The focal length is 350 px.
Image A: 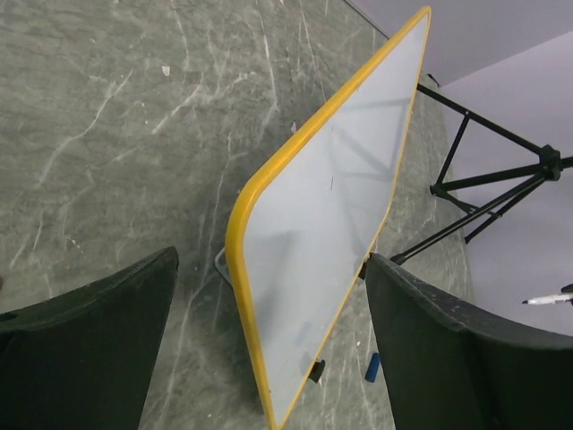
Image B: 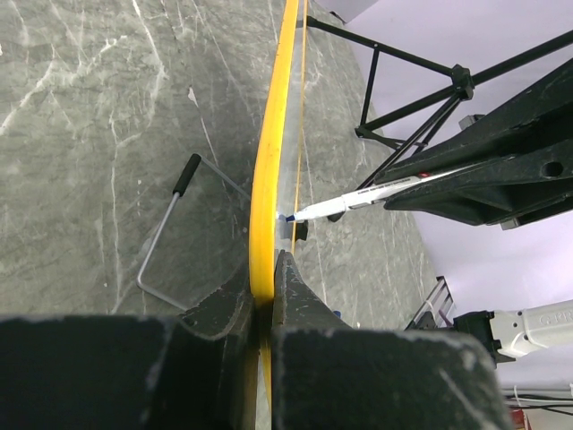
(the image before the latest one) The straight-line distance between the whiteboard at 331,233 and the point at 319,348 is 6.3 inches.
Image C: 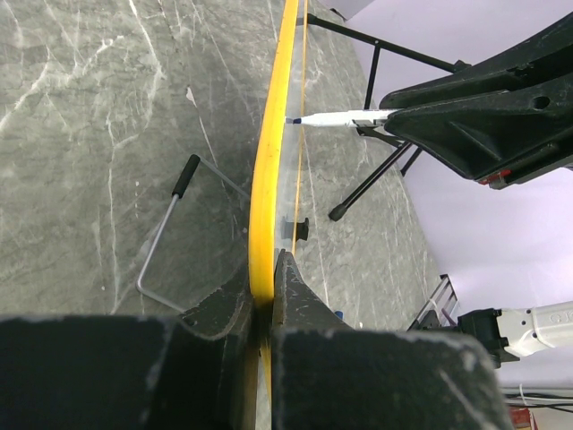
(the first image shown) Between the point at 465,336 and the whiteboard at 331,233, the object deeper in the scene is the whiteboard at 331,233.
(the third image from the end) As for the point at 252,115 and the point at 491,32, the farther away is the point at 491,32.
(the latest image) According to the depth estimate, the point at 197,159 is 14.4 inches from the camera.
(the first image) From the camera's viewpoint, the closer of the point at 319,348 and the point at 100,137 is the point at 100,137.
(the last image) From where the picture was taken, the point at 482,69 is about 8.0 inches away.
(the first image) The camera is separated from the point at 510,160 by 32.9 inches.
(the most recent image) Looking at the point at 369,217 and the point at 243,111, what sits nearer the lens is the point at 243,111.
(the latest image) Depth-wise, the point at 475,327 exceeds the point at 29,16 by 11.6 inches.
